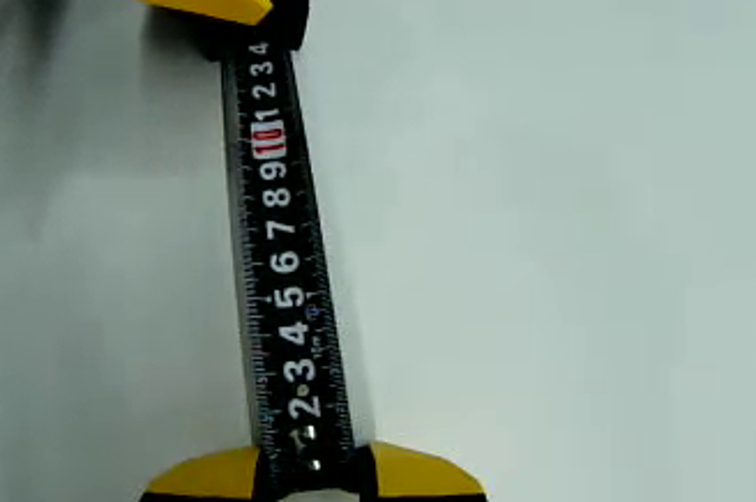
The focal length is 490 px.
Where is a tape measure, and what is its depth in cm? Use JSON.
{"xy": [289, 321], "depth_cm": 11.8}
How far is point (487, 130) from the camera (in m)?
0.160
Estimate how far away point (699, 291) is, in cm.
13.4
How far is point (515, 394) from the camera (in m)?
0.128
